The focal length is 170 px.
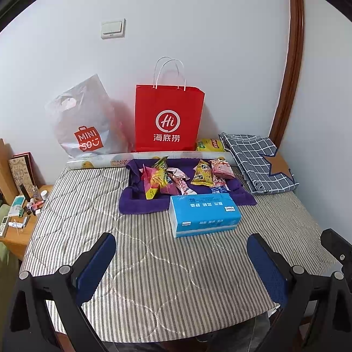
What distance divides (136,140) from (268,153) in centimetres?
55.7

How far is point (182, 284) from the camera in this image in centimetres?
26.7

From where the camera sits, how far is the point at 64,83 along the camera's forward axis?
1.567ft

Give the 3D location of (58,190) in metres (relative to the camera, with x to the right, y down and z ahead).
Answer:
(-0.384, 0.040, 0.441)

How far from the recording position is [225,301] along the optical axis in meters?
0.238

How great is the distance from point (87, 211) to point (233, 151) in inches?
20.94

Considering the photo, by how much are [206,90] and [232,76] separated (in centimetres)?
14.0

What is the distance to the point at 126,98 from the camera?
58.3 centimetres

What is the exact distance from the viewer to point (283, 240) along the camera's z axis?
0.358 m

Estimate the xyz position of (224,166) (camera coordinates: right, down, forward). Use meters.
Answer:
(0.150, -0.029, 0.506)

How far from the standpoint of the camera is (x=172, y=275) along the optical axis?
282 mm

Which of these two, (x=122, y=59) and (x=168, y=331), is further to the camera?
(x=122, y=59)

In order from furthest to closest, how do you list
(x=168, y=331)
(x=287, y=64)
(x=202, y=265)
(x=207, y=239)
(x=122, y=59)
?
(x=287, y=64), (x=122, y=59), (x=207, y=239), (x=202, y=265), (x=168, y=331)

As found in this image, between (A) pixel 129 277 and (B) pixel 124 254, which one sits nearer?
(A) pixel 129 277

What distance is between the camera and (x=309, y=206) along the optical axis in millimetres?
555

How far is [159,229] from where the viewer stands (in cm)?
37.4

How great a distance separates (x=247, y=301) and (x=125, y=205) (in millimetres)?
351
